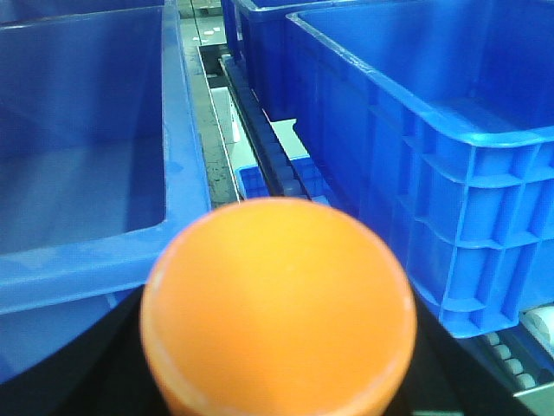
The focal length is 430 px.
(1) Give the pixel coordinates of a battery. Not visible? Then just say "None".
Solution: None
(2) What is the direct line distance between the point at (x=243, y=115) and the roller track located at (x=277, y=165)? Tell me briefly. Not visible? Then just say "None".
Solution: They're about 18.7 cm apart.
